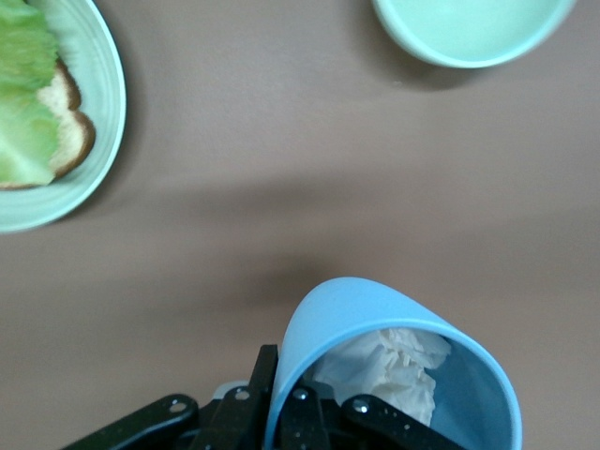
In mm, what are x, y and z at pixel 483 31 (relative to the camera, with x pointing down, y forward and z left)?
(-143, 260, -130)

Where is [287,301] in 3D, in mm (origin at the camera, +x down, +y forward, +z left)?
(63, 318, 14)

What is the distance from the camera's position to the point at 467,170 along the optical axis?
0.997 feet

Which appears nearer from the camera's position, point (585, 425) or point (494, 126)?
point (494, 126)

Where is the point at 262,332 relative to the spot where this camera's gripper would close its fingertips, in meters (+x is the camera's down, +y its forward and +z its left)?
(0.030, 0.159, 0.025)

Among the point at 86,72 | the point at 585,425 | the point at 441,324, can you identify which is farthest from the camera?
the point at 585,425

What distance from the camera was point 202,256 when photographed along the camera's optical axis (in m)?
0.303

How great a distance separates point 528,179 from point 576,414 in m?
0.259

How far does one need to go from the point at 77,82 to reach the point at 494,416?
31.7 centimetres

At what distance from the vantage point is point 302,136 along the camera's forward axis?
0.941ft

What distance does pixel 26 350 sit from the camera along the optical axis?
1.017 feet

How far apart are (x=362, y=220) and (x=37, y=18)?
265mm

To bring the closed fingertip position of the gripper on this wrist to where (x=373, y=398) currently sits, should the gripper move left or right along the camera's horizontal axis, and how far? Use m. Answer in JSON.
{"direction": "right", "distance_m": 0.032}

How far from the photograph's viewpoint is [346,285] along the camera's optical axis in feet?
0.630

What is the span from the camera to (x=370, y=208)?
1.000 feet

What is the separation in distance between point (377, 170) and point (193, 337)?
214 mm

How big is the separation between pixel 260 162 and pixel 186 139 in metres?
0.060

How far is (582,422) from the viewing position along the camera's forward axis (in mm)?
376

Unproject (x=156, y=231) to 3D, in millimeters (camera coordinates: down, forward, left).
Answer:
(2, 295, 119)

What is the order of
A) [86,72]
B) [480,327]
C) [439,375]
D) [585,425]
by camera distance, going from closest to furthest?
[439,375] < [86,72] < [480,327] < [585,425]

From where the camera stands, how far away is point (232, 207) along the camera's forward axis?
0.969 feet

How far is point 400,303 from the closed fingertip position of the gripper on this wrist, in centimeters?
6.1

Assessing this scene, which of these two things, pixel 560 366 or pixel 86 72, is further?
pixel 560 366

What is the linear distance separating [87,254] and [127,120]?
11.4 centimetres

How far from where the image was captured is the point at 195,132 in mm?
280

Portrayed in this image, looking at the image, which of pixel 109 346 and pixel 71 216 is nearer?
pixel 71 216

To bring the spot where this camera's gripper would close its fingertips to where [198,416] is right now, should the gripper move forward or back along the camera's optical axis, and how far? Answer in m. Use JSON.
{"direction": "back", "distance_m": 0.052}
